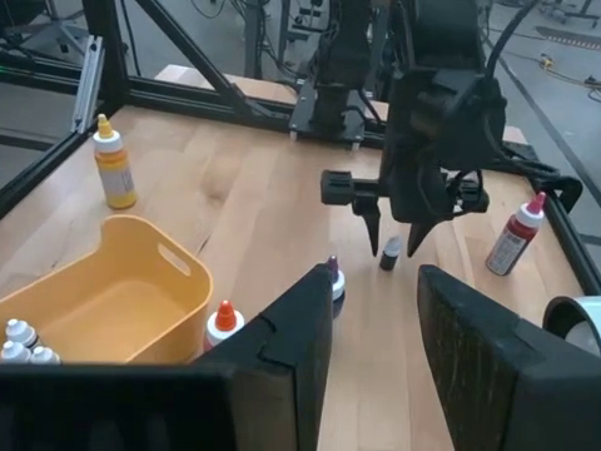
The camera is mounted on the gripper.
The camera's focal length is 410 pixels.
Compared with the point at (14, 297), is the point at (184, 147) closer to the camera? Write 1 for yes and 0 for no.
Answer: 0
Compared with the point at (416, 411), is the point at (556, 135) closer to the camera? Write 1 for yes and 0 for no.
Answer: 0
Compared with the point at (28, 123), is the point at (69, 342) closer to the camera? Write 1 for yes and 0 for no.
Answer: 1
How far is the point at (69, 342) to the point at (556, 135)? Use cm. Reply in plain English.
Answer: It comes to 327.4 cm.
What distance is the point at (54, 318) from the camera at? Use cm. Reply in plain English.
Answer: Its depth is about 38.5 cm.
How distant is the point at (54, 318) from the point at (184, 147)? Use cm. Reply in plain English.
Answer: I get 33.0 cm.
